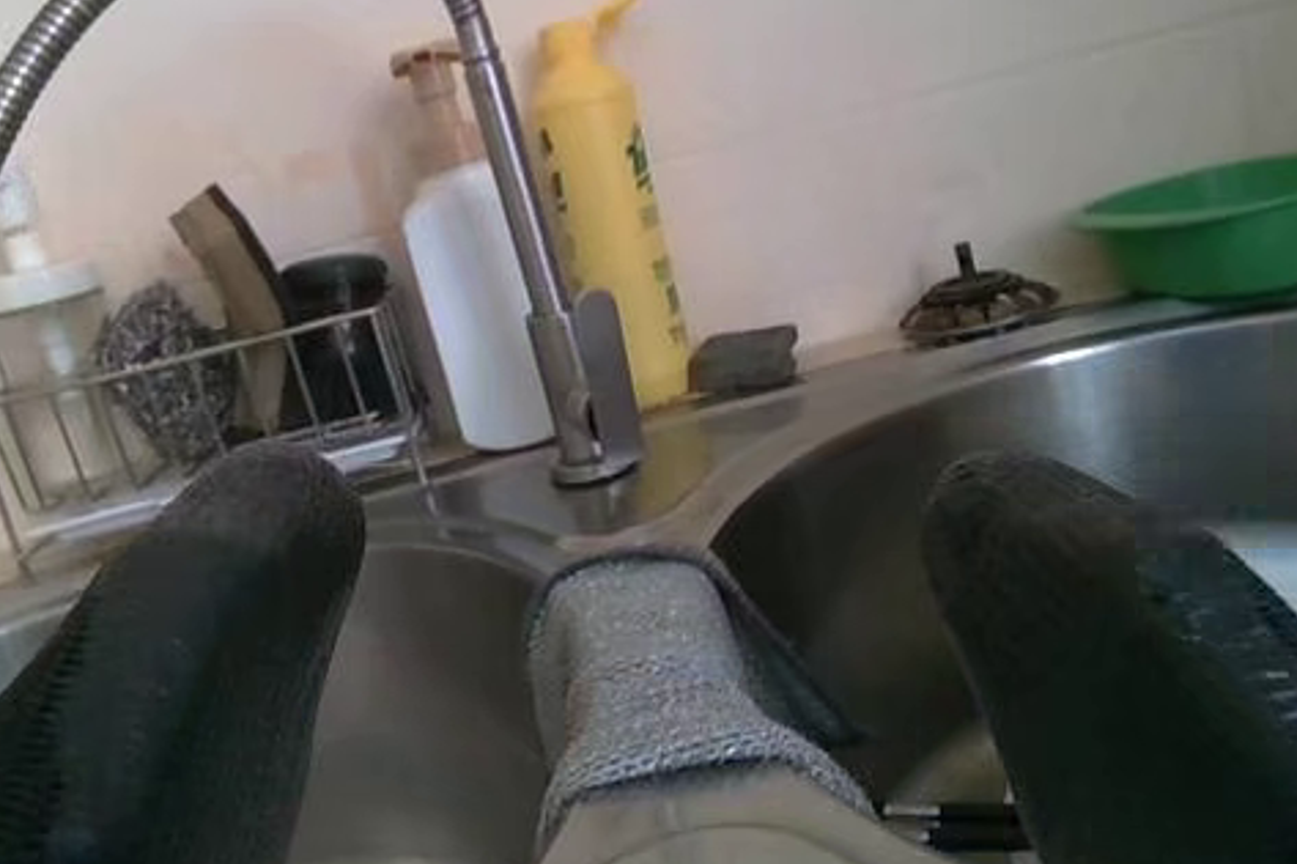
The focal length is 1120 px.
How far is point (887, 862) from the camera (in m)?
0.20
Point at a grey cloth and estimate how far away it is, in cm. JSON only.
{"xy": [664, 681], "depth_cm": 28.5}
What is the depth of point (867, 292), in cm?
57.0
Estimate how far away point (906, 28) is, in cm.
54.3
